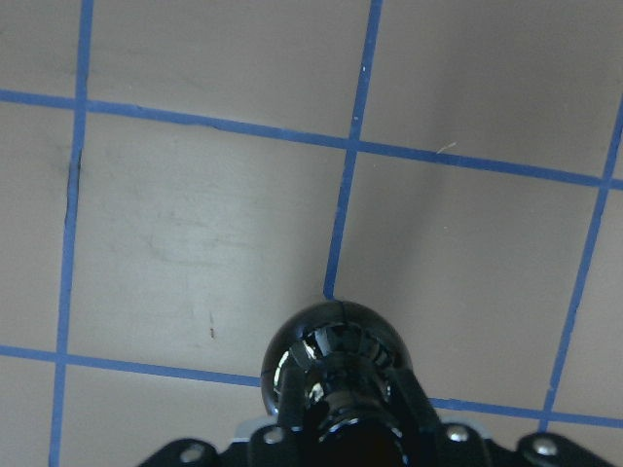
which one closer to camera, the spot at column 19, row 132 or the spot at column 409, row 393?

spot at column 409, row 393

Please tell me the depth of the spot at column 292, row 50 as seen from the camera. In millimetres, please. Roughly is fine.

390

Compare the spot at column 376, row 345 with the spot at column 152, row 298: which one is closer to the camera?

spot at column 376, row 345

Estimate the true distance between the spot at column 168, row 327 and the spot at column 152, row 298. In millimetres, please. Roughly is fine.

32

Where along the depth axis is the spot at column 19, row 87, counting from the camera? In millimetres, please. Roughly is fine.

386

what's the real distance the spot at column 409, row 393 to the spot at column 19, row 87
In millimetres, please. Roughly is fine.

415

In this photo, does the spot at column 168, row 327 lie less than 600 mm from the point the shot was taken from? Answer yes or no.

yes

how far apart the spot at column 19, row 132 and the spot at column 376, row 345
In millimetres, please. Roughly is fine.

369

